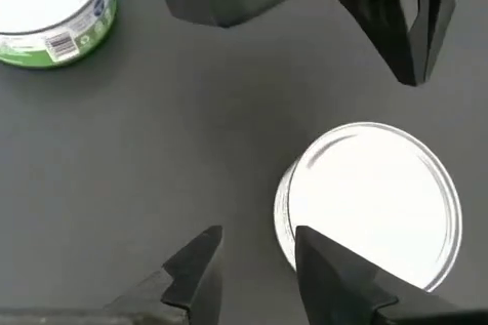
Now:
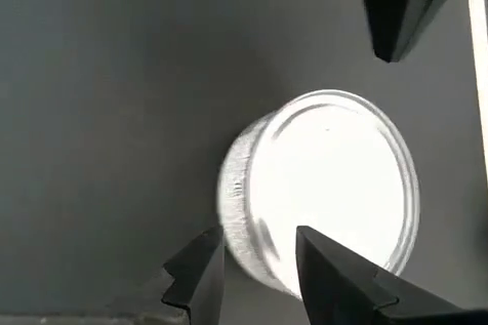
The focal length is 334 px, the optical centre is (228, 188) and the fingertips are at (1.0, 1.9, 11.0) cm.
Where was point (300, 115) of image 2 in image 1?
[332, 146]
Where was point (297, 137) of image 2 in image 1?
[331, 166]
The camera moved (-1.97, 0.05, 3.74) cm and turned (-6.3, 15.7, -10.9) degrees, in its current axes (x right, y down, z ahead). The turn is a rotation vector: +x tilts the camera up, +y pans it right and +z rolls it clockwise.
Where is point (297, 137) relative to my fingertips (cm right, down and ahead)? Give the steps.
Same point in image 1: (331, 166)
Lens distortion: small
Without the rotation = (331, 166) rotated by (6.3, -15.7, 10.9) degrees = (243, 141)
Parallax in x = 243 − 297 = -54 px
Pixels from centre = 243 − 228 = 15 px
Depth = (focal length × move right − pixels from centre × move ahead) ÷ parallax = (334 × (-1.97) − 15 × 3.74) ÷ (-54) = (-657.98 − 56.1) ÷ (-54) = -714.08 ÷ (-54) = 13.2 cm
Right of the camera = (x − centre x) × depth ÷ focal length = (297 − 228) × 13.2 ÷ 334 = 2.7 cm
Down from the camera = (y − centre y) × depth ÷ focal length = (137 − 188) × 13.2 ÷ 334 = -2.0 cm
Offset = (right, down, depth) − fingertips = (2.7, -2.0, 13.2) − (1.0, 1.9, 11.0) = (1.7, -3.9, 2.2) cm
Between the fingers? no
